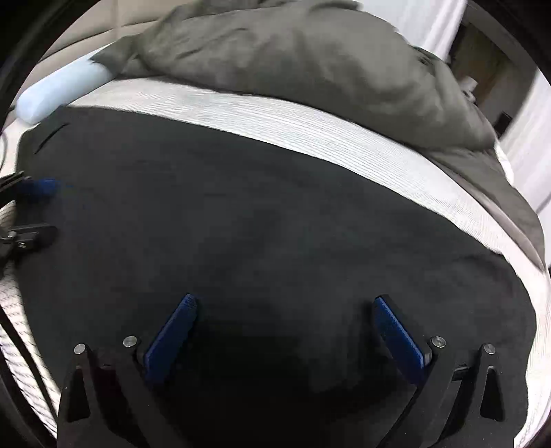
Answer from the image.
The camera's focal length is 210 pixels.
**So which is further, pixel (338,394) or the pants located at (276,224)?**
pants located at (276,224)

**Which is nearest the camera out of pixel (349,148) and pixel (374,355)?**
pixel (374,355)

**What is the depth value of pixel (283,103), in meters?**
0.364

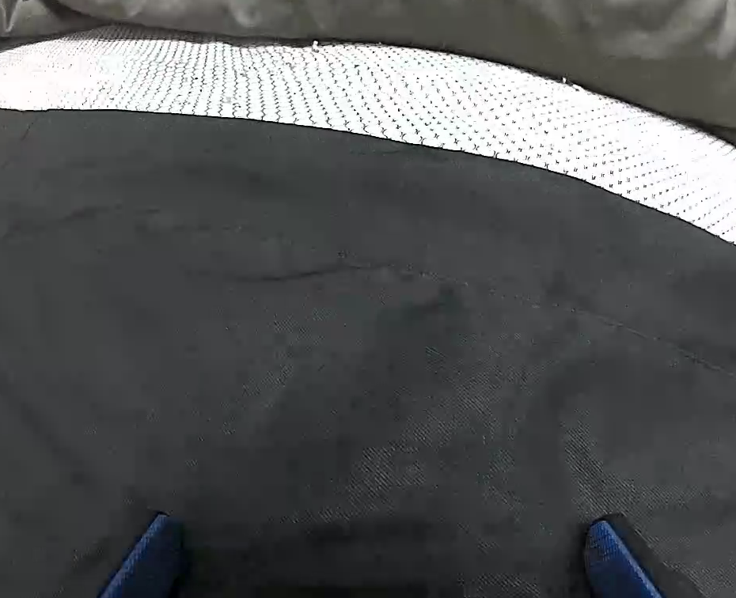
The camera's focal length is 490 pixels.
**So which is further, the mattress located at (442,109) or pixel (348,16)?**
pixel (348,16)

**Which is nearest the camera out of pixel (445,167) and pixel (176,570)?**
pixel (176,570)

**What is the depth value of pixel (330,112), in meters?**
0.308

